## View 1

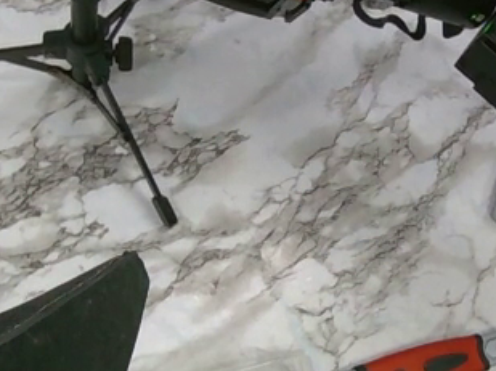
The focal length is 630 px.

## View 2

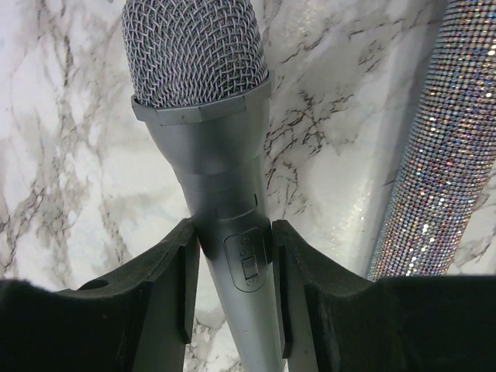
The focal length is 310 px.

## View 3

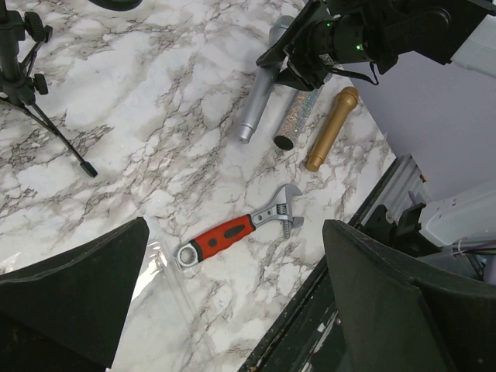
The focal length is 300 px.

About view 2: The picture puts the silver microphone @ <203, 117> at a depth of 92 mm.
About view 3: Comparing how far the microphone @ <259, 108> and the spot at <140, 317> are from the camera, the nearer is the spot at <140, 317>.
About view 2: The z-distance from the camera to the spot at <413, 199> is 155 mm.
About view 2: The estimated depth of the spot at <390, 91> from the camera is 166 mm.
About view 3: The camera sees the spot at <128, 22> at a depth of 454 mm.
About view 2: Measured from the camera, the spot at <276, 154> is 190 mm away.
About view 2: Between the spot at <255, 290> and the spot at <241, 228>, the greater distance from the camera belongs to the spot at <255, 290>.
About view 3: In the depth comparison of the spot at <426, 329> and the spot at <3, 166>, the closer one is the spot at <426, 329>.
